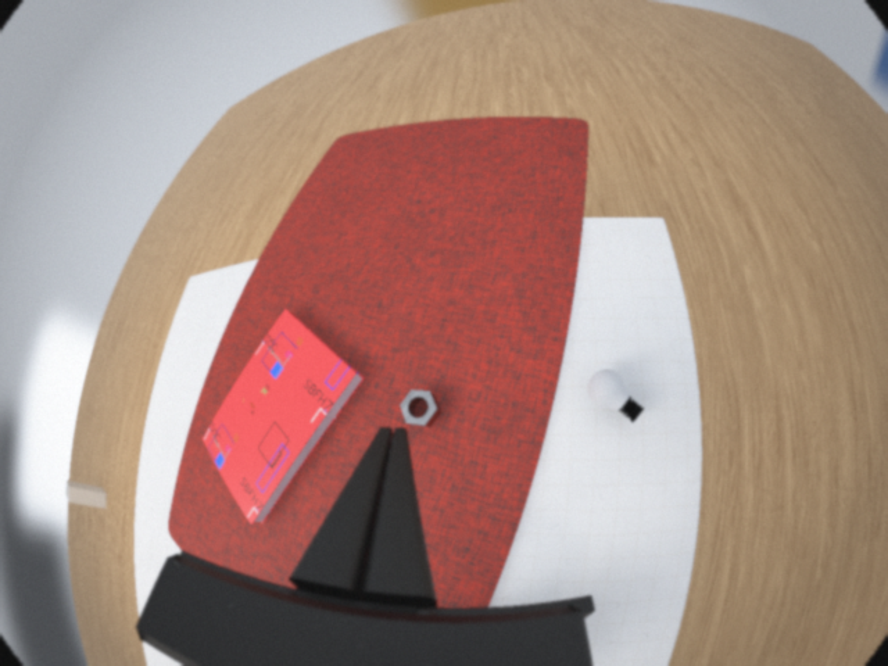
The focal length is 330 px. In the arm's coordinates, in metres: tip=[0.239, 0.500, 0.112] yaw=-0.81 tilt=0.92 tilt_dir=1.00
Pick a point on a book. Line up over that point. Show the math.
Book: at (278, 414)
Where the gripper would land if lowered straight down: (462, 452)
Error right in the image ≈ -0.171 m
Error up in the image ≈ 0.025 m
Image right, in the arm's axes = (cos(yaw), sin(yaw)) = (cos(-0.81), sin(-0.81)) = (0.689, -0.724)
Image up, in the arm's axes = (-sin(yaw), cos(yaw)) = (0.724, 0.689)
Move = error right * image right + error up * image up = -0.171 * (0.689, -0.724) + 0.025 * (0.724, 0.689) = (-0.100, 0.141) m
Goal = tip + move = (0.239, 0.500) + (-0.100, 0.141) = (0.139, 0.641) m
Distance to move = sqrt((-0.100)^2 + 0.141^2) = 0.173 m
Lined up already (within 0.02 m)? 0.173 >= 0.02, so no
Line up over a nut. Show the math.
Nut: at (412, 404)
Where the gripper would land if lowered straight down: (462, 452)
Error right in the image ≈ -0.038 m
Error up in the image ≈ 0.037 m
Image right, in the arm's axes = (cos(yaw), sin(yaw)) = (cos(-0.81), sin(-0.81)) = (0.689, -0.724)
Image up, in the arm's axes = (-sin(yaw), cos(yaw)) = (0.724, 0.689)
Move = error right * image right + error up * image up = -0.038 * (0.689, -0.724) + 0.037 * (0.724, 0.689) = (0.001, 0.053) m
Goal = tip + move = (0.239, 0.500) + (0.001, 0.053) = (0.240, 0.553) m
Distance to move = sqrt(0.001^2 + 0.053^2) = 0.053 m
Lined up already (within 0.02 m)? 0.053 >= 0.02, so no
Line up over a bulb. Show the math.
Bulb: at (613, 394)
Where the gripper would land if lowered straight down: (462, 452)
Error right in the image ≈ 0.110 m
Error up in the image ≈ 0.031 m
Image right, in the arm's axes = (cos(yaw), sin(yaw)) = (cos(-0.81), sin(-0.81)) = (0.689, -0.724)
Image up, in the arm's axes = (-sin(yaw), cos(yaw)) = (0.724, 0.689)
Move = error right * image right + error up * image up = 0.110 * (0.689, -0.724) + 0.031 * (0.724, 0.689) = (0.098, -0.058) m
Goal = tip + move = (0.239, 0.500) + (0.098, -0.058) = (0.337, 0.442) m
Distance to move = sqrt(0.098^2 + (-0.058)^2) = 0.114 m
Lined up already (within 0.02 m)? 0.114 >= 0.02, so no
